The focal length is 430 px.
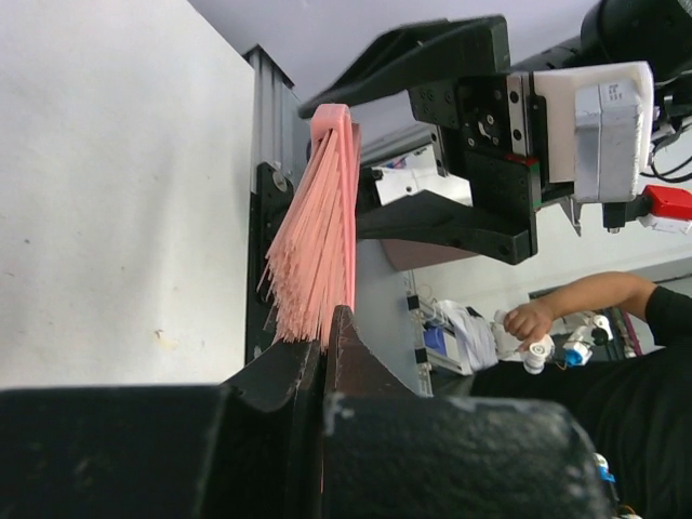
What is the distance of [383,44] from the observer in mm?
255

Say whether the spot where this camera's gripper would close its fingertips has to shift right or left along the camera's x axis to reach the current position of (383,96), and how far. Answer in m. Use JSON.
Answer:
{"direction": "right", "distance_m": 0.026}

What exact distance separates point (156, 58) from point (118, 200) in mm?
182

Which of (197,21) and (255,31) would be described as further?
(255,31)

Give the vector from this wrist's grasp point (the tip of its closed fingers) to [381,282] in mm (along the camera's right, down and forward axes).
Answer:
(78, 19, 684)

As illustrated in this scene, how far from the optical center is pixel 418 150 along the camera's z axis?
773mm

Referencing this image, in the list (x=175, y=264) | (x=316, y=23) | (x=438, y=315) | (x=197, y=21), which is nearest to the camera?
(x=175, y=264)

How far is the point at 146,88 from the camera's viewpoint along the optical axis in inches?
16.38

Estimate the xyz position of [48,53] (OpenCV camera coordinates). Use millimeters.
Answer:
(-234, -167, 332)

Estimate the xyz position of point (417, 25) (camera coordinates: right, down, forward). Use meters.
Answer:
(0.042, -0.136, 0.240)

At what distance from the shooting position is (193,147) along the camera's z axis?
0.453m

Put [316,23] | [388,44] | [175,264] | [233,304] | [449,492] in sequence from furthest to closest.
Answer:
[316,23] > [233,304] > [175,264] > [388,44] > [449,492]

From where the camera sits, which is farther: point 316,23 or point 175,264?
point 316,23

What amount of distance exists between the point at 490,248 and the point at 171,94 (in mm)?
372

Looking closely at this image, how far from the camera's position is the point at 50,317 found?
0.927 feet

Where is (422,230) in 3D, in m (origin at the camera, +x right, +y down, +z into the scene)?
(0.050, -0.021, 0.270)

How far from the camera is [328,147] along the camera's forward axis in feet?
0.440

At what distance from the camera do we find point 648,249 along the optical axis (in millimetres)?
2164

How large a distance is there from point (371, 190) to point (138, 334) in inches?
10.81

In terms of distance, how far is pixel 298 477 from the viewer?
0.216 feet

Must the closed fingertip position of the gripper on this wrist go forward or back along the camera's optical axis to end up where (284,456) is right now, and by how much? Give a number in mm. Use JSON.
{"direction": "back", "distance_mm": 95}

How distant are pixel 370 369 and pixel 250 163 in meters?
0.493

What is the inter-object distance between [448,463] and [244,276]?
0.457 m

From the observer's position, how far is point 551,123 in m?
0.204

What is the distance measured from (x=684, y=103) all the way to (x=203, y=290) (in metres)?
0.398

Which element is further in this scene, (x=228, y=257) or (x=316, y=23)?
(x=316, y=23)

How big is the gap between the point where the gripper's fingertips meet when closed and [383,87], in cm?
13.7
